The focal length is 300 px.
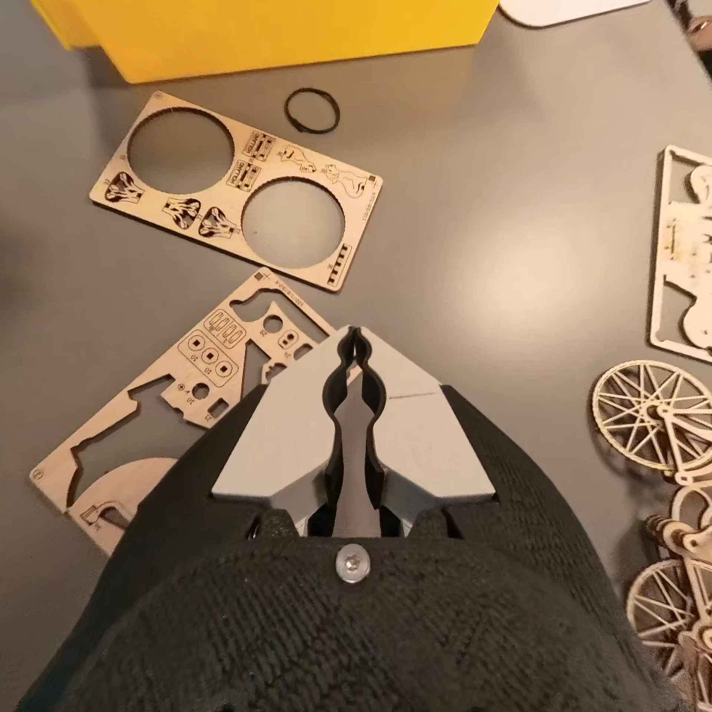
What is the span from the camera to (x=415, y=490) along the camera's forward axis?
6.6 centimetres

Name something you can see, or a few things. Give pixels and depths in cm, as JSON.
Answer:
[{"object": "part-emptied parts sheet", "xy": [678, 250], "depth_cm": 21.9}, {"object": "two-hole sheet", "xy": [239, 200], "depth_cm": 19.3}, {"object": "partly built wooden bicycle model", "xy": [656, 413], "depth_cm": 18.0}, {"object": "grey table", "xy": [481, 231], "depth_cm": 20.8}]

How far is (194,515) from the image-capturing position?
2.40 inches

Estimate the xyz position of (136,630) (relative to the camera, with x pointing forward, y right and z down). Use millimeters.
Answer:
(43, -32, 40)

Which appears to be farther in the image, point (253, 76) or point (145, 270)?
point (253, 76)

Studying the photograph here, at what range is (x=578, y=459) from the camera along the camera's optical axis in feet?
0.608

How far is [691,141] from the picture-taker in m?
0.242

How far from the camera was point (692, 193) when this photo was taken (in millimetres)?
233

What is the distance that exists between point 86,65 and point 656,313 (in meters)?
0.424

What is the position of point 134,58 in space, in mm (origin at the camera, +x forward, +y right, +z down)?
(187, -139, -187)

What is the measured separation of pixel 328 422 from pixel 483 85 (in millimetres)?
293

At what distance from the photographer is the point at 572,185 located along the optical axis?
0.222 metres

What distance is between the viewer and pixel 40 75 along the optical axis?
198 mm

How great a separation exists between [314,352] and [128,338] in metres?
0.131

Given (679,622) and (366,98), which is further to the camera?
(366,98)

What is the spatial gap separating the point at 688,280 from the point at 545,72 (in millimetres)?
197

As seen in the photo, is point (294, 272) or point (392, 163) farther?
point (392, 163)

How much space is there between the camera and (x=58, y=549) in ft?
0.498
